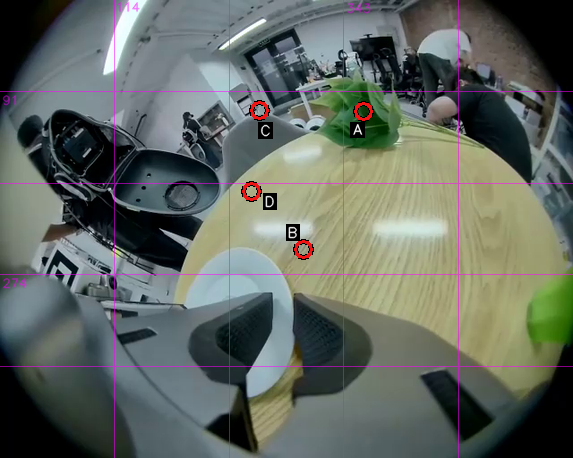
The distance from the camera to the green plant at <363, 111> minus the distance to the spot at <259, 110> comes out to -2525 millimeters.
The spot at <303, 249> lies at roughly 131 millimeters from the camera.
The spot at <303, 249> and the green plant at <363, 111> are 214 millimeters apart.
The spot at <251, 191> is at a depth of 233 millimeters.
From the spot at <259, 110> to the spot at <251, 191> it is 3750 millimeters.
